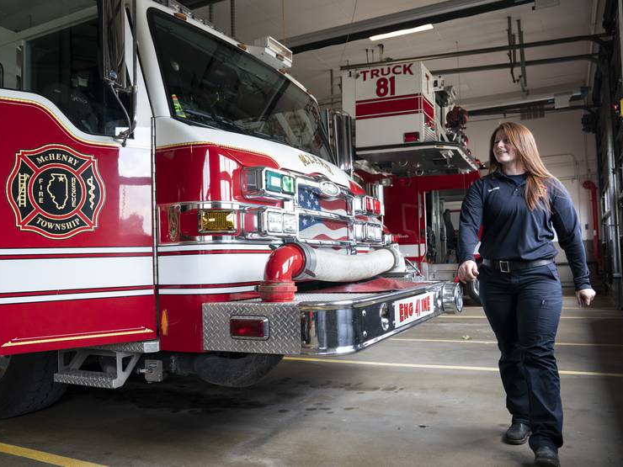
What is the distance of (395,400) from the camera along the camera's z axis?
420 centimetres

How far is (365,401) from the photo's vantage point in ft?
13.7

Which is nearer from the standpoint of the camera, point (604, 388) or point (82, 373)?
point (82, 373)

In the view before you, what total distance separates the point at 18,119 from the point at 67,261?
0.76m

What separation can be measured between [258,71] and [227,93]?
1.96ft

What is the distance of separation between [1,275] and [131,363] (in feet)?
2.89

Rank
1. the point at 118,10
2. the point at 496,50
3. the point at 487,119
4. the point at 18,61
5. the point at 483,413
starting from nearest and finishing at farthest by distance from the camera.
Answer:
the point at 118,10 < the point at 18,61 < the point at 483,413 < the point at 496,50 < the point at 487,119

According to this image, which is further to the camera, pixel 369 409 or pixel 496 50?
pixel 496 50

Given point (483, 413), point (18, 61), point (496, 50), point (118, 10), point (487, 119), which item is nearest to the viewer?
point (118, 10)

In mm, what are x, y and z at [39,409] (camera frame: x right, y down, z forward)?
(-1830, 1186, 3893)

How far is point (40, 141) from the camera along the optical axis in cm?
295

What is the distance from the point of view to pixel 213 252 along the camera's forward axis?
3090mm

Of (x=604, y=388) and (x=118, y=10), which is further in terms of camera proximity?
(x=604, y=388)

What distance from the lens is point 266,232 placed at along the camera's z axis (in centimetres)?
330

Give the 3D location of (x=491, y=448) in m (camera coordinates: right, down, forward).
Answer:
(0.97, 1.16, 3.14)

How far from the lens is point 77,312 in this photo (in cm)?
298

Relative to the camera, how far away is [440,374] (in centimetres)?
501

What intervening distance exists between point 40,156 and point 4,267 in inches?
23.2

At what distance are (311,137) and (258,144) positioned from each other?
1.39 m

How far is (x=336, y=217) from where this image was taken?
13.7 feet

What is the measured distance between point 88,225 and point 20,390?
135 cm

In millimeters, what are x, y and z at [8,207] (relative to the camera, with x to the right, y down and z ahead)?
(-1487, -128, 2836)

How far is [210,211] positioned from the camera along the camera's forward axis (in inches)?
121
